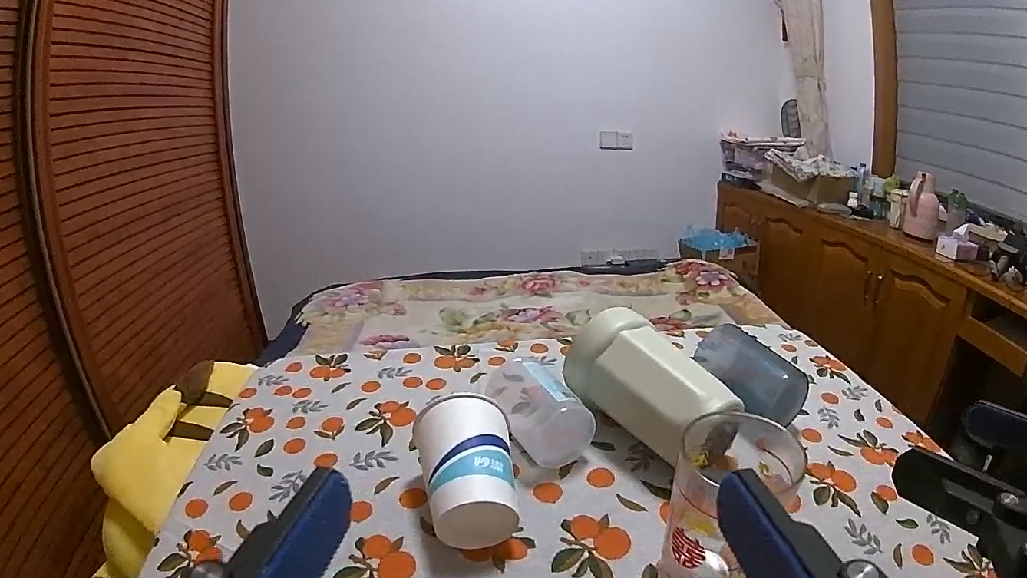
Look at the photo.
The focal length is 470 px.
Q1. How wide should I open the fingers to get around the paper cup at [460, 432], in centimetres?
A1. Roughly 5.5 centimetres.

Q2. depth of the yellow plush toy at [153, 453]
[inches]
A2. I'd say 16.3 inches.

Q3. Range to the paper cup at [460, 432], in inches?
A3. Looks like 11.3 inches.

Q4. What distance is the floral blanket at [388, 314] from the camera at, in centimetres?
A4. I'd estimate 123.7 centimetres.

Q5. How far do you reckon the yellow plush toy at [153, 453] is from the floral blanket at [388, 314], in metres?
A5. It comes to 0.851 metres.

